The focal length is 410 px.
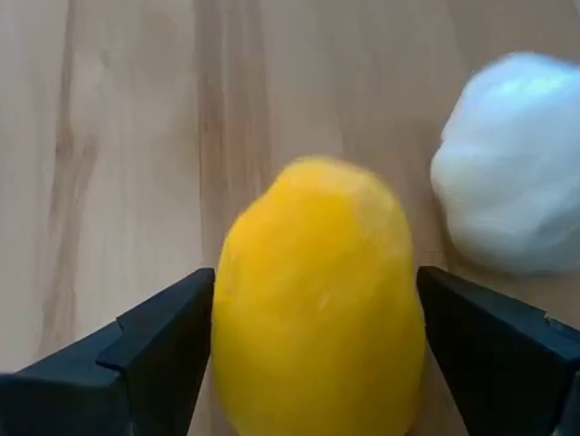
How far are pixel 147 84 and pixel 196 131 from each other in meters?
0.026

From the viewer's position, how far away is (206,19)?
148mm

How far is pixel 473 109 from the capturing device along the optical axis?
0.101 metres

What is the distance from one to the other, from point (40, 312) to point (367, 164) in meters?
0.107

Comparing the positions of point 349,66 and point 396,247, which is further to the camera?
point 349,66

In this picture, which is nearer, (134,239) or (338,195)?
(338,195)

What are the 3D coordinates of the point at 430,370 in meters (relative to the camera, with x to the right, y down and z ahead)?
(0.038, 0.042, 0.111)

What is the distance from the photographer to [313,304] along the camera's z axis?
0.077 meters

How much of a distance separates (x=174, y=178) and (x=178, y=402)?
7.0 cm

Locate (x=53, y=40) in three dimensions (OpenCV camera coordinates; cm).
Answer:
(-8.7, -6.5, 14.4)

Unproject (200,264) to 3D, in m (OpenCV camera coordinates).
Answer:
(-0.027, 0.014, 0.119)

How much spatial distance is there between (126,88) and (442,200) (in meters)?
0.109

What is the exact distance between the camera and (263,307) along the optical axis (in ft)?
0.261

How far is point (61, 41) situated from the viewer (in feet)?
0.472

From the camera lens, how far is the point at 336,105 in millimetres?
137

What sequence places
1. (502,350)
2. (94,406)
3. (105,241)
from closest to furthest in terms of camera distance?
(94,406), (502,350), (105,241)

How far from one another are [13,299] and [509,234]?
134mm

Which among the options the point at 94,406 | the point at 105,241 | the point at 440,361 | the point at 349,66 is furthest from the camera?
the point at 349,66

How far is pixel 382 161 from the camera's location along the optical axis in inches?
5.13

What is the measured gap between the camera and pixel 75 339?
4.37 inches

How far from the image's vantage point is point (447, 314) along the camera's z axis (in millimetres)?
90

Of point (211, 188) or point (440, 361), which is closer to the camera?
point (440, 361)
